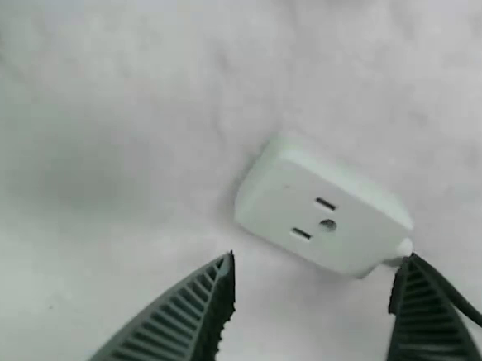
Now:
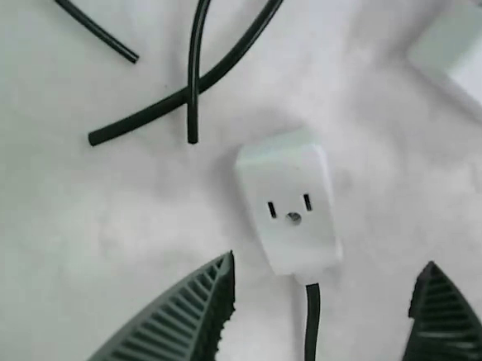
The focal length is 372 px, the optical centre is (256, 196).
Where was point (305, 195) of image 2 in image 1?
moved
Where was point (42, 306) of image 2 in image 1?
out of view
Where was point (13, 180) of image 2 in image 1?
out of view
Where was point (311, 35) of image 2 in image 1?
out of view
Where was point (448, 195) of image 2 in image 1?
[364, 53]
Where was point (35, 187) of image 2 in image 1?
out of view
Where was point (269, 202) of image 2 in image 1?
moved
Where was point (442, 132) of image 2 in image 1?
out of view
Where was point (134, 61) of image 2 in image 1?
out of view
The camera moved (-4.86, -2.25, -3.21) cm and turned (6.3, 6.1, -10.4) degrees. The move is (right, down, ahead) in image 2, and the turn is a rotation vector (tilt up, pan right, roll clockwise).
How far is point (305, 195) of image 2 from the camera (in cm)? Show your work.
Match in image 1: it moved, so can't triangulate
Estimated depth ≈ 12.7 cm
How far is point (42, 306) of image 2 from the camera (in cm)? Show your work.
Match in image 1: out of view, so can't triangulate
Estimated depth ≈ 16.4 cm
